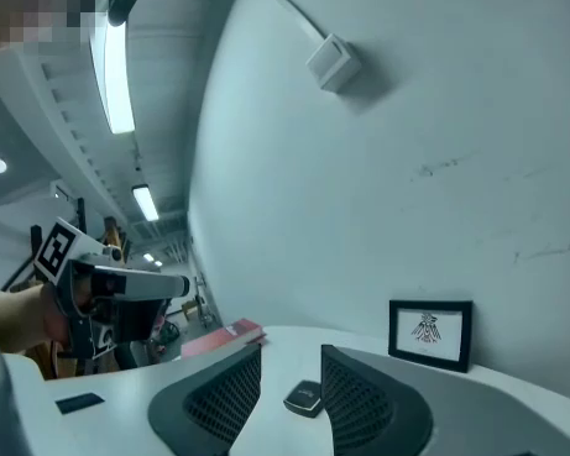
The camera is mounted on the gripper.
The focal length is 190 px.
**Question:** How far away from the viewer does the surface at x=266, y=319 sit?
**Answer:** 95.1 cm

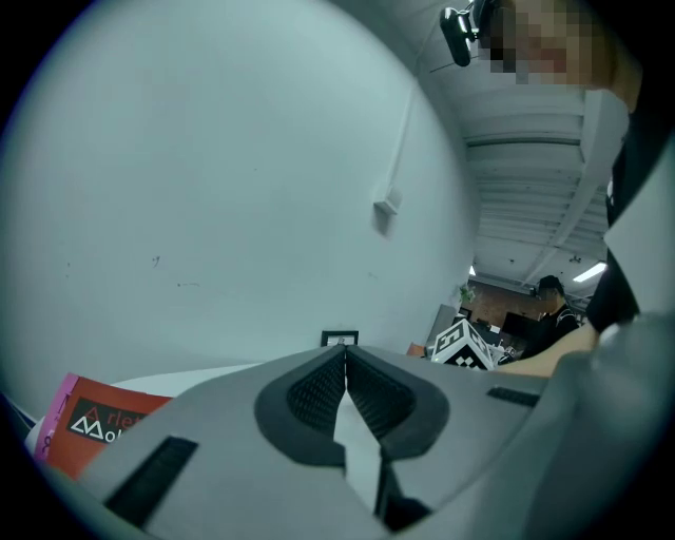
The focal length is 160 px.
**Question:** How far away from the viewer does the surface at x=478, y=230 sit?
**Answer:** 173.4 cm

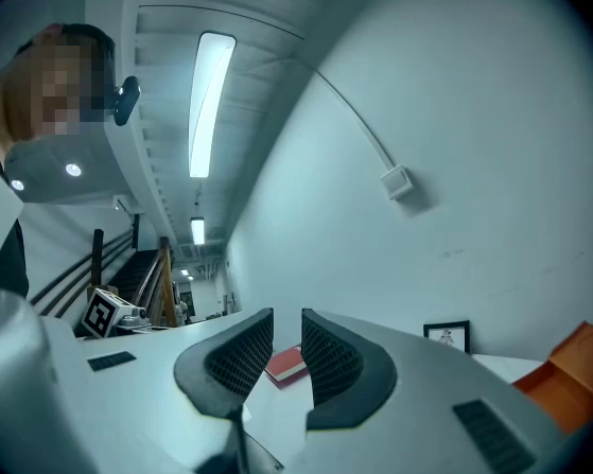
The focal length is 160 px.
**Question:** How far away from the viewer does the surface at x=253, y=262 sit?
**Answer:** 189.0 cm

